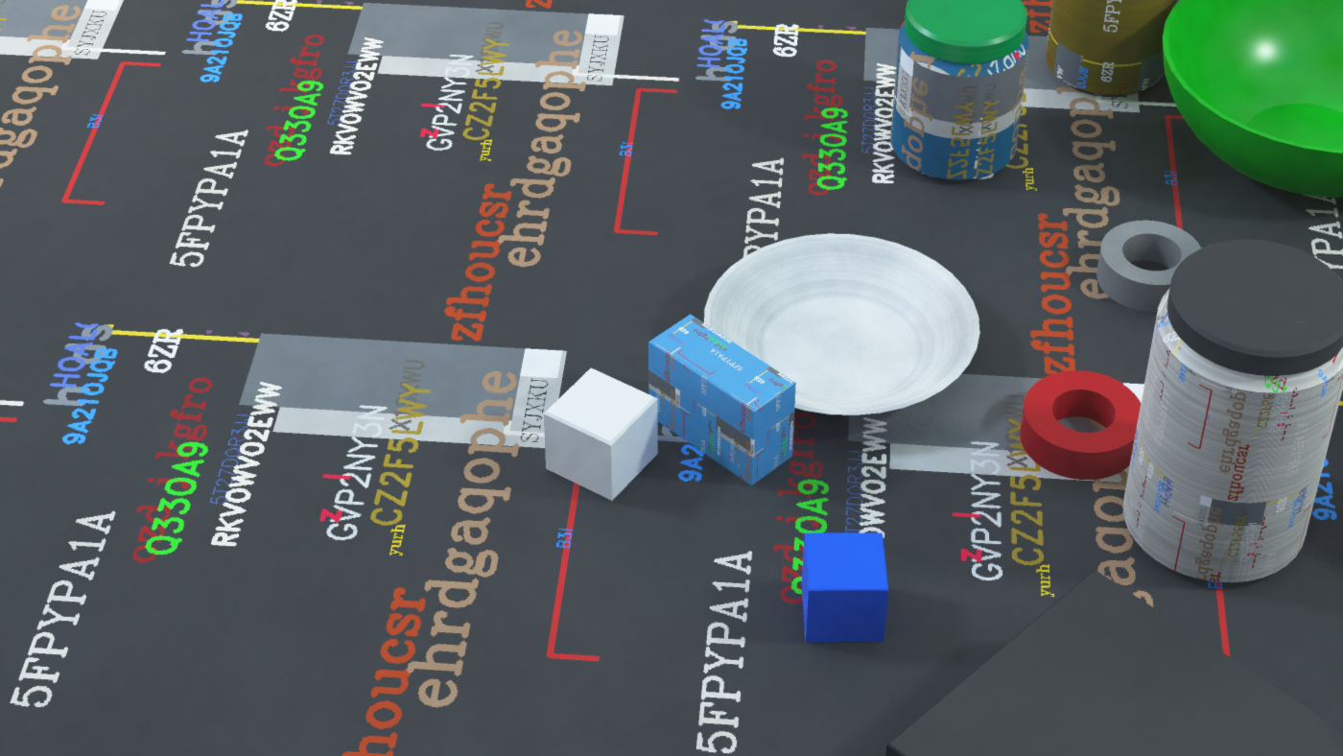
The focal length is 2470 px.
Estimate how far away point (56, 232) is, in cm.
138.1
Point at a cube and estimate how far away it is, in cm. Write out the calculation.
Pixel: (600, 434)
Opposite edges: (577, 482), (624, 384)
Size in the image = sqrt((624 - 577)^2 + (482 - 384)^2) = 109 px
Physical size ≈ 5.4 cm
Distance = focal length * physical size / size in the image = 2470 * 5.4 / 109 = 122.4 cm
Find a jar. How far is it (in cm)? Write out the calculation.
Pixel: (959, 86)
Opposite edges: (895, 83), (1021, 93)
Size in the image = sqrt((1021 - 895)^2 + (93 - 83)^2) = 126 px
Physical size ≈ 7.1 cm
Distance = focal length * physical size / size in the image = 2470 * 7.1 / 126 = 139.2 cm
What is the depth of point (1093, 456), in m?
1.23
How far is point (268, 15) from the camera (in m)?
1.54
